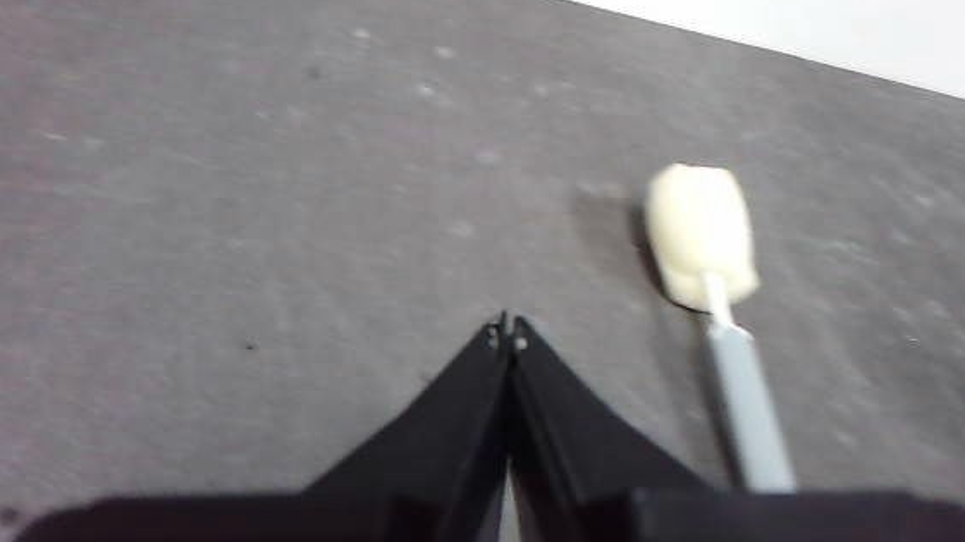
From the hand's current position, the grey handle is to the right.
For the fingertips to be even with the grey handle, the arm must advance 189 mm.
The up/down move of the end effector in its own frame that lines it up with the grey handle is 142 mm down.
